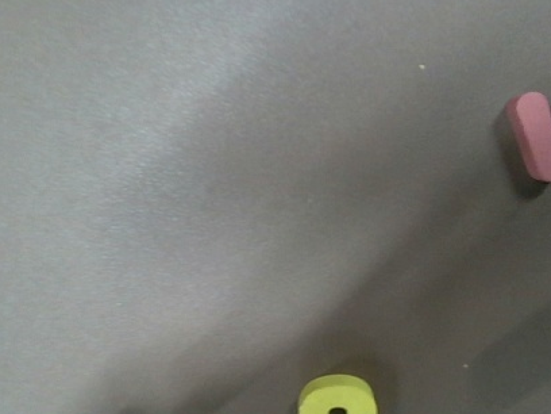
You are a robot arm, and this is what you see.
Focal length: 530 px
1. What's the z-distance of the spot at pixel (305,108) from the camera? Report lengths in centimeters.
14.7 cm from the camera.
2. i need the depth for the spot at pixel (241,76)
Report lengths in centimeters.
14.7 cm, roughly.
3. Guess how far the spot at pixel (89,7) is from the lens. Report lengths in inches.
About 5.8 in.
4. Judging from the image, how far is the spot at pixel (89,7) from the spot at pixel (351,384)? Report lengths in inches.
They're about 5.0 in apart.
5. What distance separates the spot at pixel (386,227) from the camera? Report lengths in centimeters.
Looks like 14.9 cm.
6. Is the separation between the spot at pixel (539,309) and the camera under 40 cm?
Yes.
